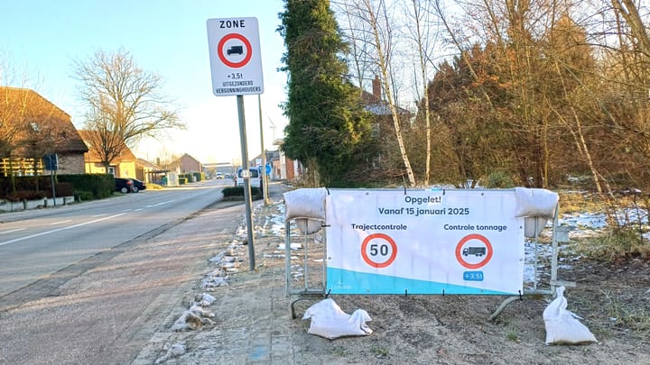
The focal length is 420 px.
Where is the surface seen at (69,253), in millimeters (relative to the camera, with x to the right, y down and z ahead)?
(-5578, 1554, 9094)

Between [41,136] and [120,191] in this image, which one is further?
[120,191]

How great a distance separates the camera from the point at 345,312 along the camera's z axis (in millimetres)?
4344

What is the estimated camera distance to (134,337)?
418cm

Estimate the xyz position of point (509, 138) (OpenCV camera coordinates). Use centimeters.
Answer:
(448, -107, 1013)

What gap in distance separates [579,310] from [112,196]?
4093cm

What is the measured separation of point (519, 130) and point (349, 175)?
15.9m

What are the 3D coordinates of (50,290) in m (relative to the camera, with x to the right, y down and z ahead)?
(-4.09, 1.61, 6.20)

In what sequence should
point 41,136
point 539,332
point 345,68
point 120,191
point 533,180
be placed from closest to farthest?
1. point 539,332
2. point 533,180
3. point 345,68
4. point 41,136
5. point 120,191

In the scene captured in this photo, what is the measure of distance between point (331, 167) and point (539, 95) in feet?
53.9

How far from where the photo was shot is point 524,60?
29.5 feet

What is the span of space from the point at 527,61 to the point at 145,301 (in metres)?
8.30

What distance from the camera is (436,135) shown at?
14000 mm

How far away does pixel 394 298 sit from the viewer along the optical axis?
4770 mm

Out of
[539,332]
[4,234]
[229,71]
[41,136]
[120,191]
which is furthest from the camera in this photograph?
[120,191]

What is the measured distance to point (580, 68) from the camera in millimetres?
6602

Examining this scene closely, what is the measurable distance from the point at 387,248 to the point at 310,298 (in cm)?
113

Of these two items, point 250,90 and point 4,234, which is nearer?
point 250,90

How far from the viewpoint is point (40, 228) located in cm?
1416

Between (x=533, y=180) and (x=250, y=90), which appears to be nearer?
(x=250, y=90)

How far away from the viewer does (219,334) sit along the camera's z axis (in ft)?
13.0

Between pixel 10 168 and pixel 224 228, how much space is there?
22282 mm

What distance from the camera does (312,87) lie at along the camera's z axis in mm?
23594
